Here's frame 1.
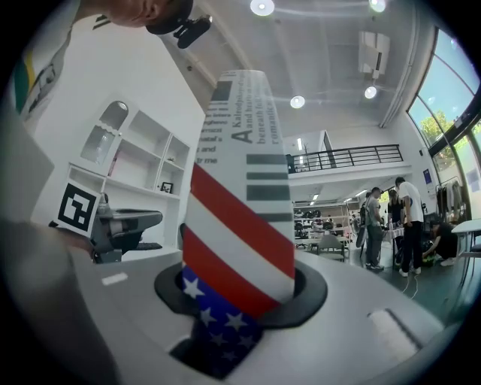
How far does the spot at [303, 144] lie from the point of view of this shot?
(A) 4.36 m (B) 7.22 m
A
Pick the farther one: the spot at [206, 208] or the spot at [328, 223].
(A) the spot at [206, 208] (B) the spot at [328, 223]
B
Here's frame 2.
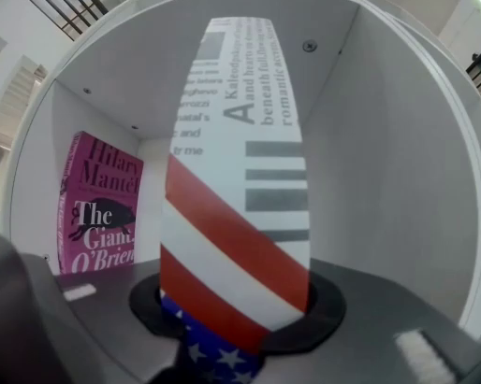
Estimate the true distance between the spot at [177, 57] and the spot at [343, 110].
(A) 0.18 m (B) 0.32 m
A
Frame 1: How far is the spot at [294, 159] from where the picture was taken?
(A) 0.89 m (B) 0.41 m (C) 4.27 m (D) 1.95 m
C
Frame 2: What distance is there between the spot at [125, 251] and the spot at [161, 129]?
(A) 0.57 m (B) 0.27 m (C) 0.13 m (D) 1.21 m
B
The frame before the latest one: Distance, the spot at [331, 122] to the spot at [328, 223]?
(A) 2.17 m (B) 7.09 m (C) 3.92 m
C
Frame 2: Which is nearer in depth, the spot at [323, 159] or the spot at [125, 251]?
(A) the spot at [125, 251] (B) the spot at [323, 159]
B
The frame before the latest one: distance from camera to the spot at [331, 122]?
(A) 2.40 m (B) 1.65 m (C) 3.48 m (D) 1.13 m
C
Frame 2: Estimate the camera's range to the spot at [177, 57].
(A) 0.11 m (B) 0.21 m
A
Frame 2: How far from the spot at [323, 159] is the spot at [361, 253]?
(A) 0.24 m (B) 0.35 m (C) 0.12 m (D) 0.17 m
C
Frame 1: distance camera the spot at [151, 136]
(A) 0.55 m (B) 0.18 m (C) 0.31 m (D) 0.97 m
D
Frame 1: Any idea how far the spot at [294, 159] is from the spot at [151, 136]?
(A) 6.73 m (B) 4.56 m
B
